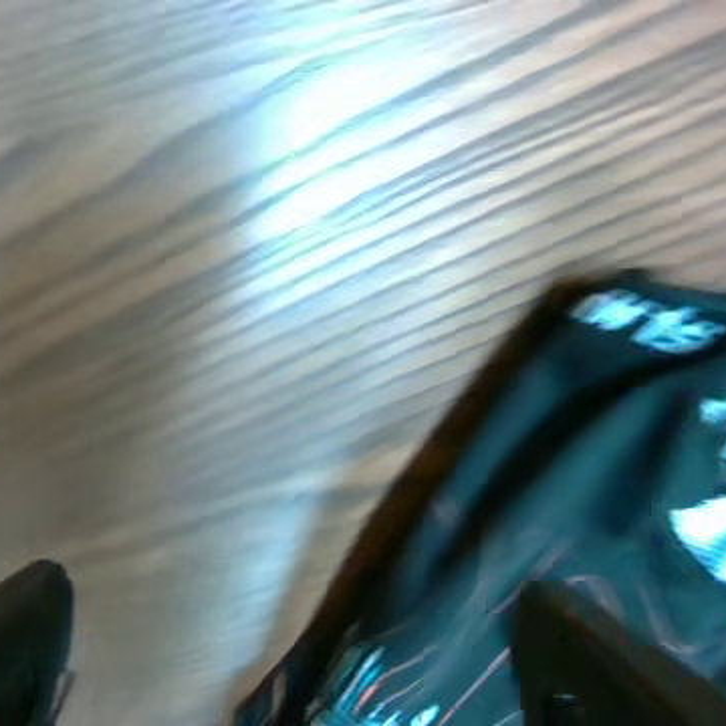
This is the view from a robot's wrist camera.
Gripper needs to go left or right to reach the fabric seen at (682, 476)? right
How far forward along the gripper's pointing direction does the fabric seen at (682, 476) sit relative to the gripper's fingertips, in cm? approximately 8.9 cm
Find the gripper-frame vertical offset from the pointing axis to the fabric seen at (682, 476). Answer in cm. down 4.3 cm
